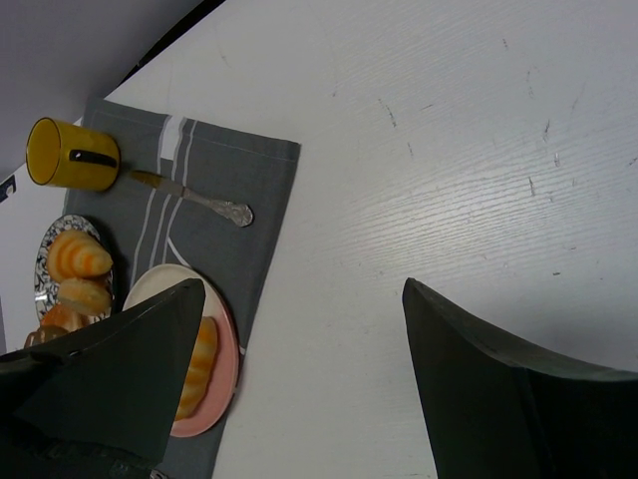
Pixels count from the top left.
Operator: how far away is the point at (132, 345) from the camera in this shot
1) 2.0 in
2) 3.5 in
Robot: 2
Operator: For the point at (183, 182) and the point at (367, 162), which is farther from the camera?
1) the point at (367, 162)
2) the point at (183, 182)
Robot: 2
Operator: From the camera, how far is the point at (472, 446)?
1) 3.5 in
2) 2.4 in
Robot: 1
